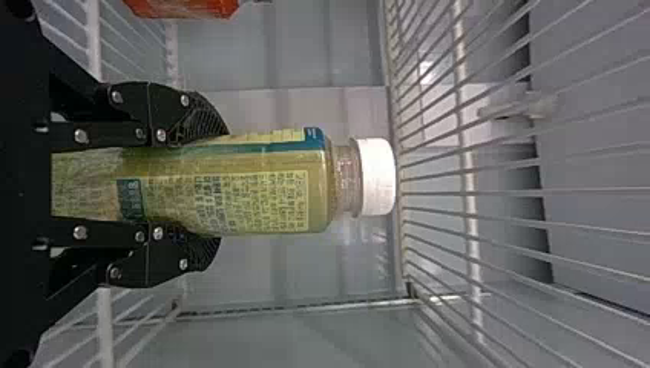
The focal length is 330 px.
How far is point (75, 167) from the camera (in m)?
0.15
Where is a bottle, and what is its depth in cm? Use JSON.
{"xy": [253, 183], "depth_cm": 14.8}
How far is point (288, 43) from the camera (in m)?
0.44
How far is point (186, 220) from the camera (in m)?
0.15
